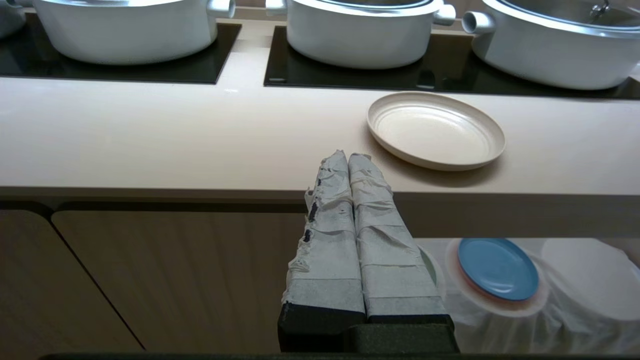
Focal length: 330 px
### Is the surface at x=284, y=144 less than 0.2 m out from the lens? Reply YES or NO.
NO

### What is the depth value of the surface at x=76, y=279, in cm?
48.7 cm from the camera.

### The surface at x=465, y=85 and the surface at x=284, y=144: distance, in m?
My estimate is 0.414 m.

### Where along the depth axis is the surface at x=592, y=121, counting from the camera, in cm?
Estimated at 56.9 cm.

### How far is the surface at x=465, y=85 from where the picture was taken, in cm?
I'd estimate 64.6 cm.

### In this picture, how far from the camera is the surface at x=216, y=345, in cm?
The depth is 67.5 cm.

